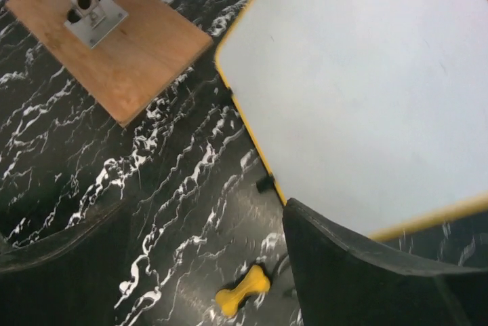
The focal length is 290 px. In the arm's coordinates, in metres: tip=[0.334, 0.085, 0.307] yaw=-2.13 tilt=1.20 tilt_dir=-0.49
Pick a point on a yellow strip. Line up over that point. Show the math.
Yellow strip: at (477, 204)
Spot straight below the gripper: (242, 242)
Gap right in the image ≈ 0.207 m
Gap up in the image ≈ 0.015 m
Image right, in the arm's axes = (cos(yaw), sin(yaw)) = (cos(-2.13), sin(-2.13)) = (-0.531, -0.848)
Image up, in the arm's axes = (-sin(yaw), cos(yaw)) = (0.848, -0.531)
Move = gap right × image right + gap up × image up = 0.207 × (-0.531, -0.848) + 0.015 × (0.848, -0.531) = (-0.097, -0.184) m
Target = tip + move = (0.334, 0.085) + (-0.097, -0.184) = (0.237, -0.099) m
Length of the move = √((-0.097)² + (-0.184)²) = 0.208 m
Lined up to begin with (within 0.02 m)? 0.208 ≥ 0.02, so no
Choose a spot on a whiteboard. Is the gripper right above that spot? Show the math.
Whiteboard: at (361, 77)
Spot straight below the gripper: (242, 242)
Gap right in the image ≈ 0.142 m
Gap up in the image ≈ 0.155 m
Image right, in the arm's axes = (cos(yaw), sin(yaw)) = (cos(-2.13), sin(-2.13)) = (-0.531, -0.848)
Image up, in the arm's axes = (-sin(yaw), cos(yaw)) = (0.848, -0.531)
Move = gap right × image right + gap up × image up = 0.142 × (-0.531, -0.848) + 0.155 × (0.848, -0.531) = (0.056, -0.203) m
Target = tip + move = (0.334, 0.085) + (0.056, -0.203) = (0.390, -0.118) m
Length of the move = √(0.056² + (-0.203)²) = 0.211 m
Lined up (within 0.02 m)? 0.211 ≥ 0.02, so no
